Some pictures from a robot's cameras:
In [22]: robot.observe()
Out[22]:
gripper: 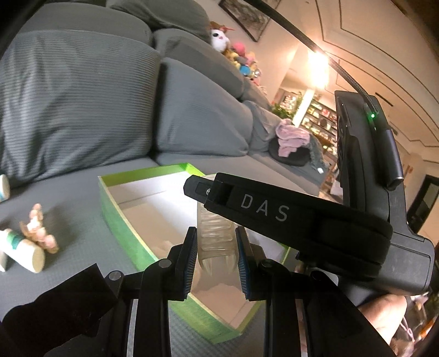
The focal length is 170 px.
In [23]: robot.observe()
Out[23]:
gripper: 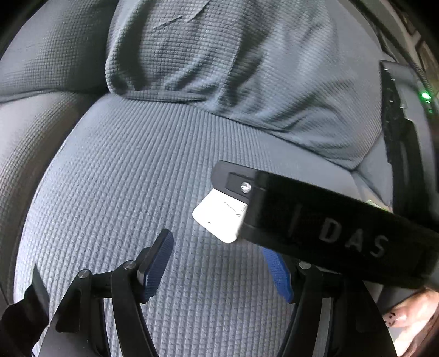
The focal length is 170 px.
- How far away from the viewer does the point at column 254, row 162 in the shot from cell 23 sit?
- Approx. 246 mm.
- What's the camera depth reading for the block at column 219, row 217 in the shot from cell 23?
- Approx. 160 mm.
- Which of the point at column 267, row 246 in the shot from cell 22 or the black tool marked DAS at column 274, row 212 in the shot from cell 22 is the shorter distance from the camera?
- The black tool marked DAS at column 274, row 212 in the shot from cell 22.
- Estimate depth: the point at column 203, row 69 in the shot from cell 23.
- Approx. 204 mm.
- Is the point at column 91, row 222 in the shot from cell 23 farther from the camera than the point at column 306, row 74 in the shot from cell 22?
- No.
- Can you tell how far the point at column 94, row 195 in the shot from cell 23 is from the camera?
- Approx. 139 mm.
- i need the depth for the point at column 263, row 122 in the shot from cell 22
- Approx. 1121 mm.
